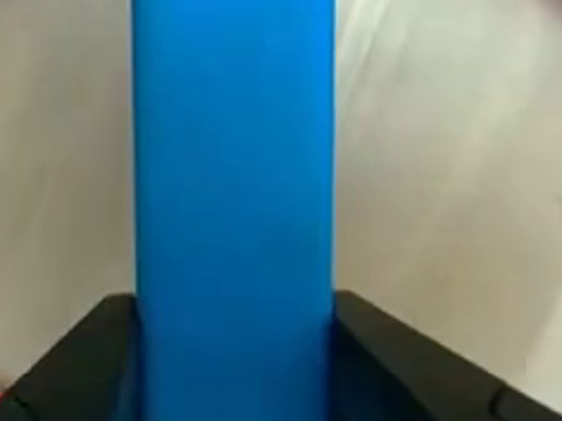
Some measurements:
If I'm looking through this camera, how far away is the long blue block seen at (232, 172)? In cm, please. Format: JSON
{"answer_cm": 9.1}
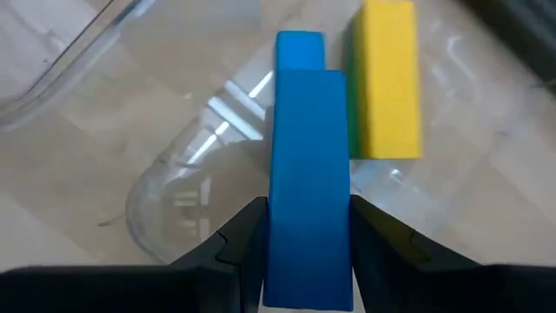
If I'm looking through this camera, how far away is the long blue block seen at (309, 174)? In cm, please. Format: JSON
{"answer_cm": 9.9}
